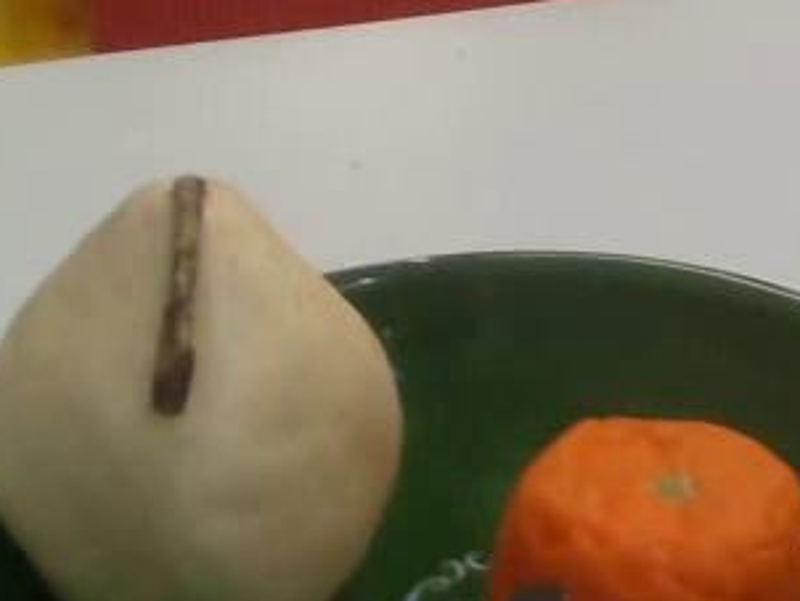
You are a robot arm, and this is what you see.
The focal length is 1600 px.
Query: For the beige pear to reach the small orange fruit at [668, 525], which vertical direction in the image does it need to move? Format: JSON
Result: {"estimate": "down"}
Query: Considering only width, is the beige pear too wide to pass between fingers opened to 20 cm? Format: JSON
Result: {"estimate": false}
Query: which way does the small orange fruit at [668, 525] need to move to get to the beige pear? left or right? Format: JSON
Result: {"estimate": "left"}
